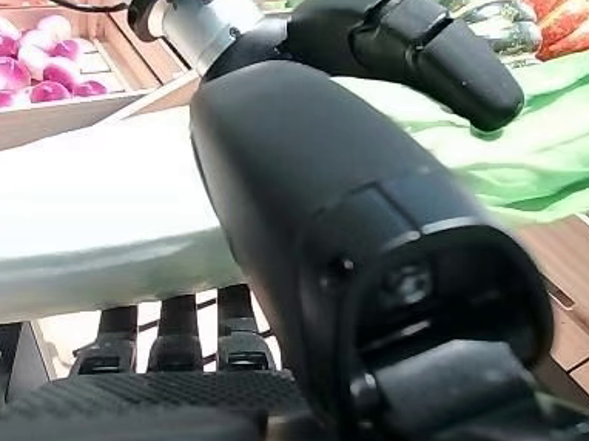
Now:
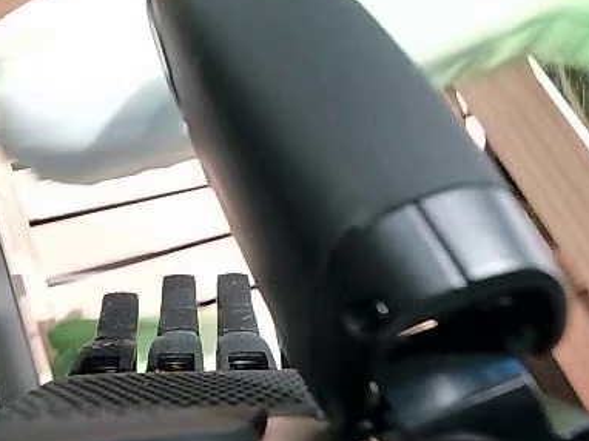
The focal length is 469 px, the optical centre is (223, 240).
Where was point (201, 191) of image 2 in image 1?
hidden
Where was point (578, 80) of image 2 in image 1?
hidden
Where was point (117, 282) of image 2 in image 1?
hidden
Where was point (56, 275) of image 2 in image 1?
hidden
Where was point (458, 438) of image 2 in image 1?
on the gripper
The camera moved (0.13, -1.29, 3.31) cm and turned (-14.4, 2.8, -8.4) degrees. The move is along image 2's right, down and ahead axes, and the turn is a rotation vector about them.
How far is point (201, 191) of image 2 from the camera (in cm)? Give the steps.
Same point in image 1: hidden, so can't triangulate
Depth ≈ 52.6 cm
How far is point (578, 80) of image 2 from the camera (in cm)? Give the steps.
Same point in image 1: hidden, so can't triangulate
Depth ≈ 29.5 cm
